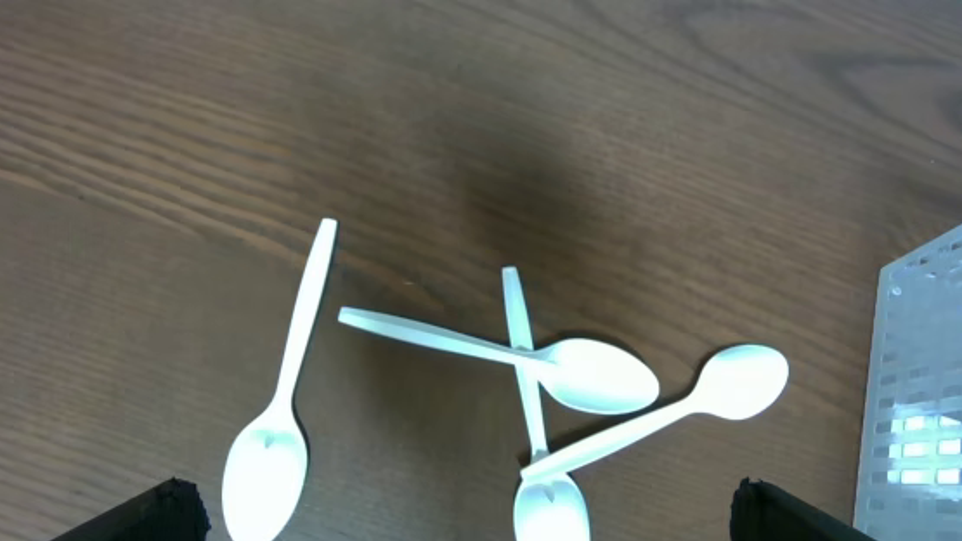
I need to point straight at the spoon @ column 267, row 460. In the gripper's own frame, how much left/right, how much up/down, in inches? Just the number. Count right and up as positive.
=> [-3.6, -4.2]
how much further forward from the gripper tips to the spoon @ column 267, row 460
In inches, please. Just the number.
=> 5.4
